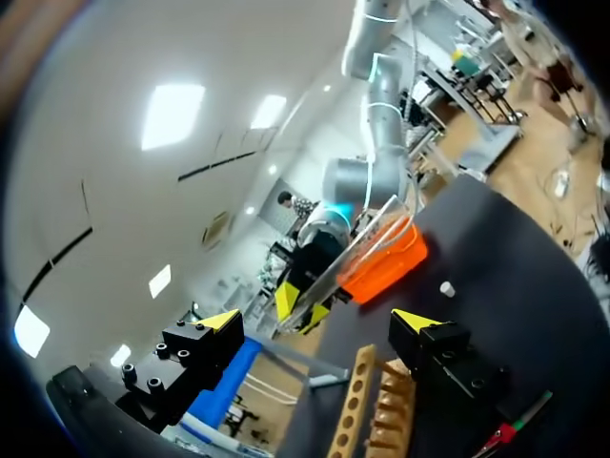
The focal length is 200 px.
Report the depth value at the surface at 248,301. Answer: About 4.70 m
Is the distance from the camera to the surface at 257,175 smaller than the distance from the camera to the surface at 157,242? True or false? Answer: False
Which one is farther, camera-wise: the surface at 438,131 or the surface at 264,95? Answer: The surface at 438,131
Estimate the distance that separates the surface at 157,242 and the surface at 438,131. Answer: About 5.76 m
The surface at 172,218 closer than the surface at 293,137? True or false? Answer: True
I'm wondering how far the surface at 248,301 is from the surface at 257,175. Answer: About 3.03 m
